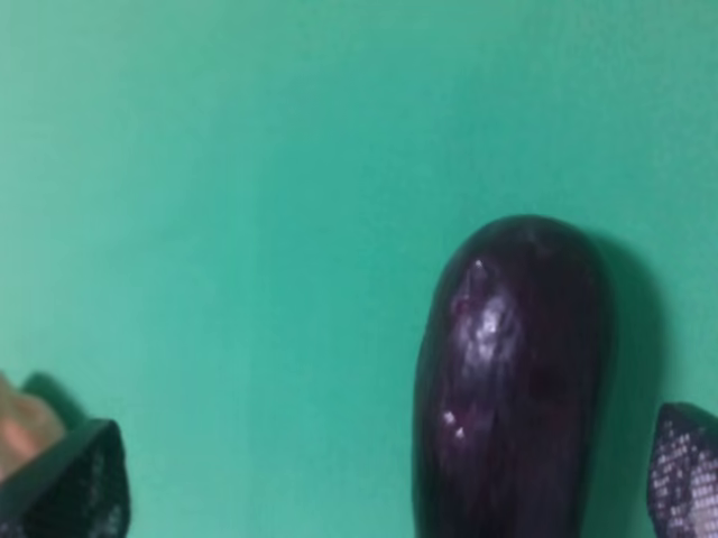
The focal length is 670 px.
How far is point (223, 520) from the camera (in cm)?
22.1
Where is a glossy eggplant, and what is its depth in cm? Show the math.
Position in the image: (517, 346)
Edges: (416, 374), (599, 382)
Size in pixels = √((599 − 416)² + (382 − 374)²) = 183 px
True size ≈ 4.1 cm
Distance = focal length × true size ÷ size in pixels = 670 × 4.1 ÷ 183 = 15.0 cm
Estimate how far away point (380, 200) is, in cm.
19.8
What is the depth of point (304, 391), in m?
0.210
